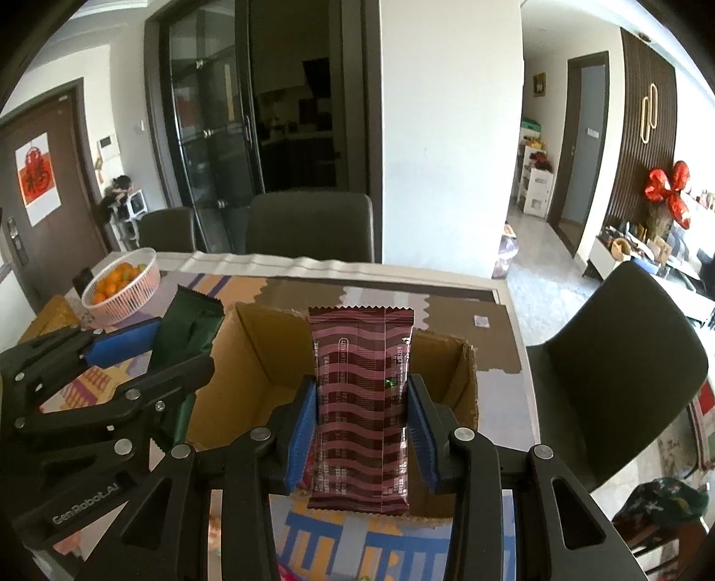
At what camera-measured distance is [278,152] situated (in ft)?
9.44

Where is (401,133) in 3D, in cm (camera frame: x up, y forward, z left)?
(74.3, 100.1, -16.8)

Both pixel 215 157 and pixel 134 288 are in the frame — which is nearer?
pixel 134 288

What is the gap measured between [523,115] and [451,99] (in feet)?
11.29

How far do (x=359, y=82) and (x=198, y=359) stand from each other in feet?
4.58

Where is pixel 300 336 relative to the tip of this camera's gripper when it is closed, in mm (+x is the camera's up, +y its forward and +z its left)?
(8, 135, 61)

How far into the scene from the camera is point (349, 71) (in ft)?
3.22

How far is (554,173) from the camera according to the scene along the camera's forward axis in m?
2.33

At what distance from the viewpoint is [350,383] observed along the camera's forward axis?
0.373 feet

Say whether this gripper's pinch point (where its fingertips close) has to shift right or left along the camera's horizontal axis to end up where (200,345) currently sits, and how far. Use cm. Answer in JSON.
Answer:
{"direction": "left", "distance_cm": 8.2}

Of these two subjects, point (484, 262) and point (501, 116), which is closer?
point (501, 116)

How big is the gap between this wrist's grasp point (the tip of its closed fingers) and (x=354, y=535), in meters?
0.21

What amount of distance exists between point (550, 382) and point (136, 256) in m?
1.19

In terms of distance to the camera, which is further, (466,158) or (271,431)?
(466,158)

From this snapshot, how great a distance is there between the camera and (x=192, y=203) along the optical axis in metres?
1.60

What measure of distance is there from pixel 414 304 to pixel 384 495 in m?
0.41

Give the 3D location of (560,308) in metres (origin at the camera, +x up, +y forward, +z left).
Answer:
(-0.005, 1.544, -1.368)

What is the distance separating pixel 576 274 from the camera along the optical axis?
186.3cm

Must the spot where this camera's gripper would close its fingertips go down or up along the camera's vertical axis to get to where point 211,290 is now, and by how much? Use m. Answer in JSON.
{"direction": "up", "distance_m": 0.074}

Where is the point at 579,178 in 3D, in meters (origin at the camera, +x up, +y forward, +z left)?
(1.447, 2.094, -2.427)

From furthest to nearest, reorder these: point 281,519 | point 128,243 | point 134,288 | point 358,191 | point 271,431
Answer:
point 128,243 > point 358,191 > point 134,288 > point 281,519 > point 271,431

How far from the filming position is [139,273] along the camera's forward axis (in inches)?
20.05

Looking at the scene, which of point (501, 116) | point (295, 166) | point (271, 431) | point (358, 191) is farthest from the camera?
point (295, 166)

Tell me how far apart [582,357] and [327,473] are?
67.7cm

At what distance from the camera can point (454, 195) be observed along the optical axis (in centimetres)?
113.2

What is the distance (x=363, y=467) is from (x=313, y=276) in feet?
1.59

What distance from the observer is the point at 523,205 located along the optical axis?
9.311ft
